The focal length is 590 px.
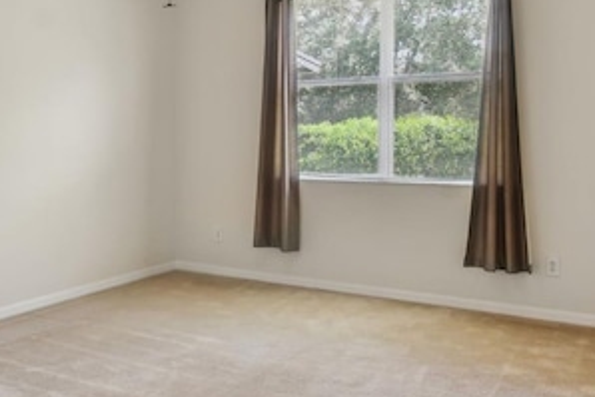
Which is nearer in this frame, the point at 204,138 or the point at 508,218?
the point at 508,218

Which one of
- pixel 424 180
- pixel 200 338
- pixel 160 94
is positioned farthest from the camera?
pixel 160 94

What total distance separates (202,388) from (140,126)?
2.68 m

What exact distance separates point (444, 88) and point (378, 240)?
1.20m

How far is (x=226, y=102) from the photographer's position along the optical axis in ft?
16.2

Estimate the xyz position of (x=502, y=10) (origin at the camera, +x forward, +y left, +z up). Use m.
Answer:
(3.66, -1.31, 1.21)

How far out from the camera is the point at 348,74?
443cm

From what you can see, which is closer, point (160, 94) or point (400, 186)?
point (400, 186)

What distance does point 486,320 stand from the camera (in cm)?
381

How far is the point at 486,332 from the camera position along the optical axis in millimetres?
3584

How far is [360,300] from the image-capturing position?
431cm

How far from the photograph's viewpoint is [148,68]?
4909 mm

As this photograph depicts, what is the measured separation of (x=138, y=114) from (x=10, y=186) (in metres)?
1.27

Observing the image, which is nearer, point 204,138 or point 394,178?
point 394,178

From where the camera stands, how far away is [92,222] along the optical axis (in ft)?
14.8

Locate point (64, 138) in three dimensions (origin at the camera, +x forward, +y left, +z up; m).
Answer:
(4.24, 1.67, 0.44)

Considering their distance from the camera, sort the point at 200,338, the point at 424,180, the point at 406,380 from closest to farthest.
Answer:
the point at 406,380 < the point at 200,338 < the point at 424,180

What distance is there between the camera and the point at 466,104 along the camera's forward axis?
4.00m

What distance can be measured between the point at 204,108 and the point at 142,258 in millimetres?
1363

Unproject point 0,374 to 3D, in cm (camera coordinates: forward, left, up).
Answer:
(298, 144, -84)

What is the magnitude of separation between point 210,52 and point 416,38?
5.92 feet

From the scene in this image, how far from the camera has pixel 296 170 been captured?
179 inches

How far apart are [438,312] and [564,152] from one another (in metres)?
1.32
